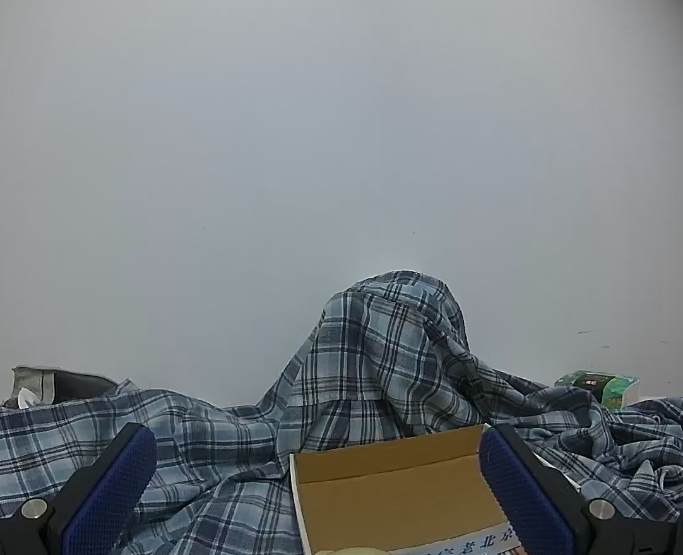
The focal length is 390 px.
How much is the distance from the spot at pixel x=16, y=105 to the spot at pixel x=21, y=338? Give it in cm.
~44.4 centimetres

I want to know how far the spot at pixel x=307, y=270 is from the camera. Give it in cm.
~56.6 centimetres

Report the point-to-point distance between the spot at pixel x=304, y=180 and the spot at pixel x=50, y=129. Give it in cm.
~47.2 centimetres

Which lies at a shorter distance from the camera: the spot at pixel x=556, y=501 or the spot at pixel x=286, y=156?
the spot at pixel x=556, y=501

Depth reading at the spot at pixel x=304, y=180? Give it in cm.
~57.0 centimetres

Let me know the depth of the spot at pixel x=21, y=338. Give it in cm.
~48.7 centimetres

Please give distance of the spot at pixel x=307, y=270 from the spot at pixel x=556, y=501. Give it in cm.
~51.4 centimetres

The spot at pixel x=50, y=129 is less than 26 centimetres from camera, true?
no

